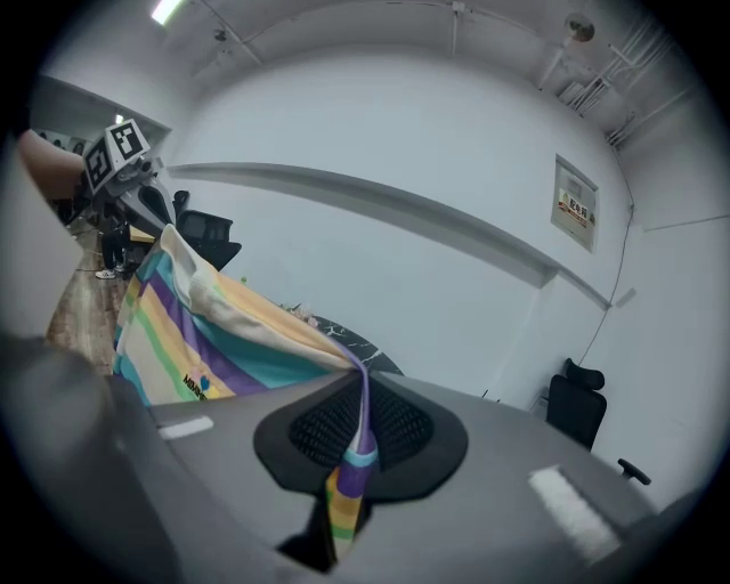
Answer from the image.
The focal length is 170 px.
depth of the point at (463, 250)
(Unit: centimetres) Around 92.8 cm.
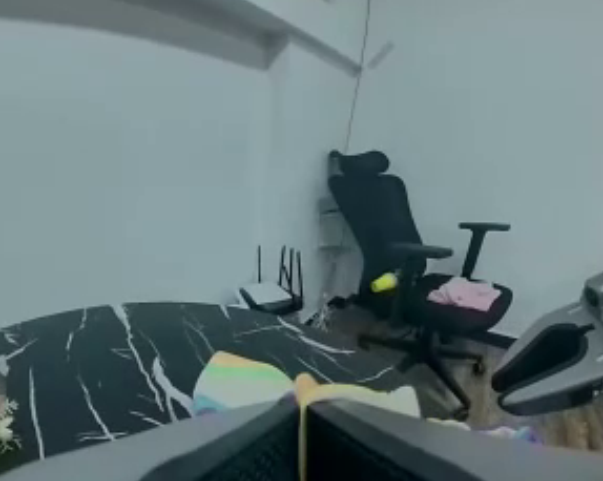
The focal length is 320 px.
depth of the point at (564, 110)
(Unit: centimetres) Around 126.4 cm.
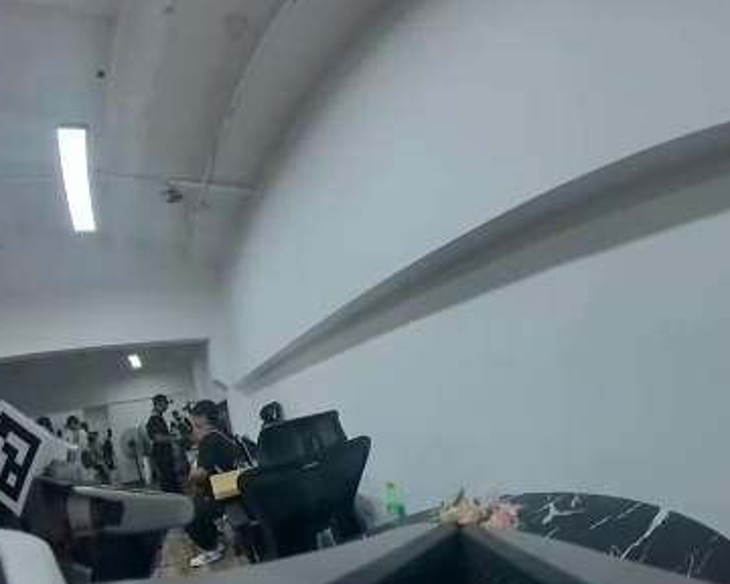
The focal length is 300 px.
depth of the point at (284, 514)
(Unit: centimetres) Around 98.4 cm.
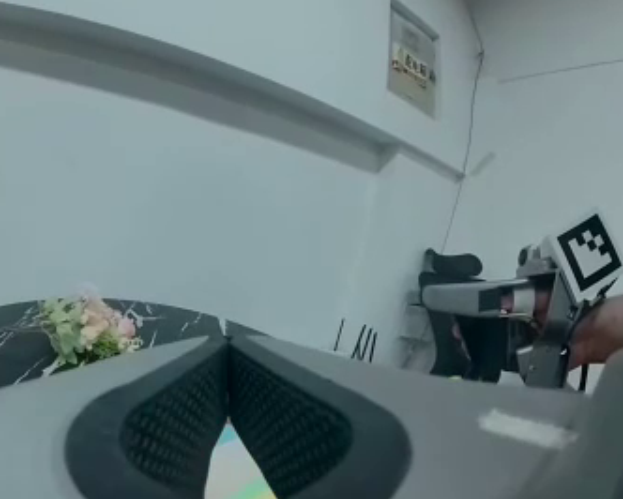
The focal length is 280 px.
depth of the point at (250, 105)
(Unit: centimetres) Around 98.0 cm.
